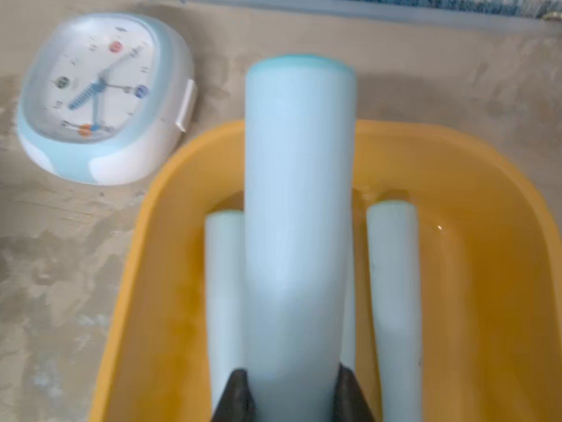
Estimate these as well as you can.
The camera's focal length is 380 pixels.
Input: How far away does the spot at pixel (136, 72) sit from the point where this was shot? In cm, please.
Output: Approx. 22.9 centimeters
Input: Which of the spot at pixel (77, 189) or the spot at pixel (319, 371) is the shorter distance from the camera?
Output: The spot at pixel (319, 371)
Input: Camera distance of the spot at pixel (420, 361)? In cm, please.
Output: Approx. 18.1 centimeters
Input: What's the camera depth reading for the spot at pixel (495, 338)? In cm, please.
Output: Approx. 17.4 centimeters
